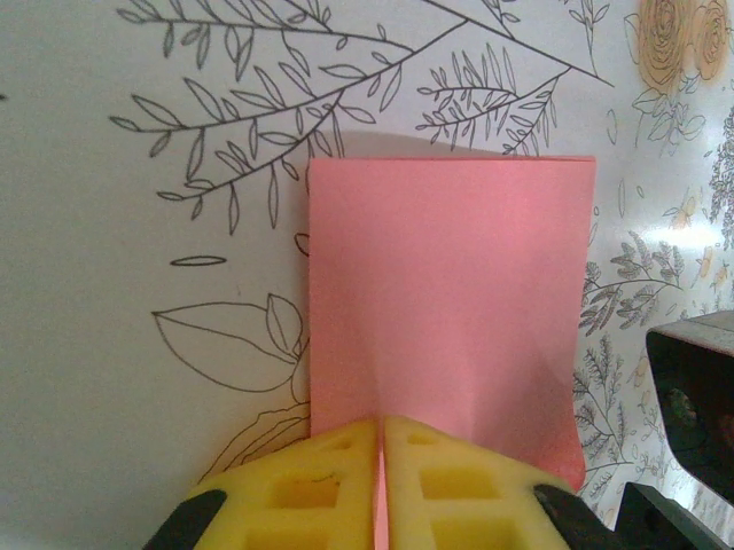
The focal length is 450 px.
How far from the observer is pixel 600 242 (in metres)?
0.140

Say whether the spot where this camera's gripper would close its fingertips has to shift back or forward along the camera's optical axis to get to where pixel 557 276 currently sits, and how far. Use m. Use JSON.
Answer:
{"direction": "forward", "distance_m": 0.031}

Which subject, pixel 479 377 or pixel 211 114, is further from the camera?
pixel 479 377

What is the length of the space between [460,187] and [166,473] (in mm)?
75

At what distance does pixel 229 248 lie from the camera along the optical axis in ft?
0.223

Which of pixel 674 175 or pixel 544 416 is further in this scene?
pixel 674 175

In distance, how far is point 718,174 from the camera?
19.6cm

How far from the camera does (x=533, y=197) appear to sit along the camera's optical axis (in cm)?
11.1

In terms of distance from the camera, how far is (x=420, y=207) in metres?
0.089

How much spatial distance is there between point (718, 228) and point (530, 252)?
0.520 ft

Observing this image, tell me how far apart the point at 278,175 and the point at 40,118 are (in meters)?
0.031

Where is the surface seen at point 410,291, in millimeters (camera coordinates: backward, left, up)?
(-91, -8, -3)

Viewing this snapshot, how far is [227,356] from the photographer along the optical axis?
2.80 inches

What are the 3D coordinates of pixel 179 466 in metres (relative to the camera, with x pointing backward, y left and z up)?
(-0.070, 0.030, -0.030)

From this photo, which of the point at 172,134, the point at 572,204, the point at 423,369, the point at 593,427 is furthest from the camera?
the point at 593,427

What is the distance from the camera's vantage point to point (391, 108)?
0.081 m

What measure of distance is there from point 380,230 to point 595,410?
0.418ft

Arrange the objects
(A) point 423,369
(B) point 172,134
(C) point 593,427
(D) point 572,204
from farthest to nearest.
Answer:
(C) point 593,427 > (D) point 572,204 > (A) point 423,369 > (B) point 172,134

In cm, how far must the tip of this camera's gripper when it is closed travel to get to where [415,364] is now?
1.7

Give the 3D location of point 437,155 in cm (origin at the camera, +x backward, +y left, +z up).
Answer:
(-9.1, -1.3, 2.4)

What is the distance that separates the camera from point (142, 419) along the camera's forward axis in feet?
0.213

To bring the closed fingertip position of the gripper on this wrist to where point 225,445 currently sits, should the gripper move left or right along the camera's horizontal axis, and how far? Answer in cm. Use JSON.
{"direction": "left", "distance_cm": 2.6}

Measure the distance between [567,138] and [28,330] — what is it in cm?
12.2

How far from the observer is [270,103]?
6.8 centimetres

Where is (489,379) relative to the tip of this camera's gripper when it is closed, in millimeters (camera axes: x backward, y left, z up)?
(-20, -28, 8)

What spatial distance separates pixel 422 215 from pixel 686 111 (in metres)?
0.137
